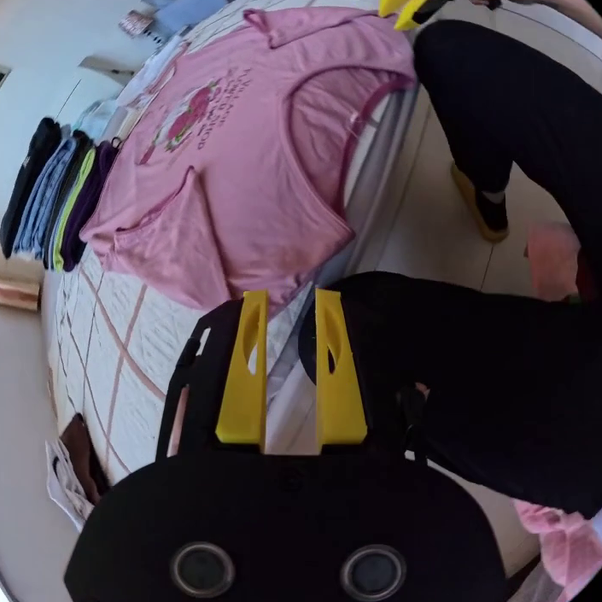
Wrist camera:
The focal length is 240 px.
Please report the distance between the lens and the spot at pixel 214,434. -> 6.1 centimeters
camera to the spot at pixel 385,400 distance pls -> 7.2 centimeters
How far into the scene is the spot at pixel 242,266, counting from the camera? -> 21.2 centimeters
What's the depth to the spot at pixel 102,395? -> 29.2 centimeters
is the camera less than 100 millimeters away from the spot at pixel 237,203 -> no
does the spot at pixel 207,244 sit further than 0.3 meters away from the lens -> no
